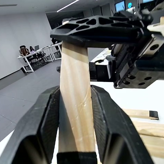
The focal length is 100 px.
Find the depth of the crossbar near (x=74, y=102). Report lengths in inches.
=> 3.4 inches.
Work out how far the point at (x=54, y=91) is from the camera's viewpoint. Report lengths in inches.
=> 3.2 inches.
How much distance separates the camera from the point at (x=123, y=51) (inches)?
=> 5.5 inches.
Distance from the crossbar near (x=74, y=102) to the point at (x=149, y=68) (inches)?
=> 3.4 inches.
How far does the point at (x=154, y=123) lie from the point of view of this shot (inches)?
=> 10.3 inches.
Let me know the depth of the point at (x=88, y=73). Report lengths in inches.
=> 3.8 inches.
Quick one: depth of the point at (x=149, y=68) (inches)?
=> 4.3 inches.
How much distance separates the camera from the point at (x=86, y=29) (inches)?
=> 3.8 inches.
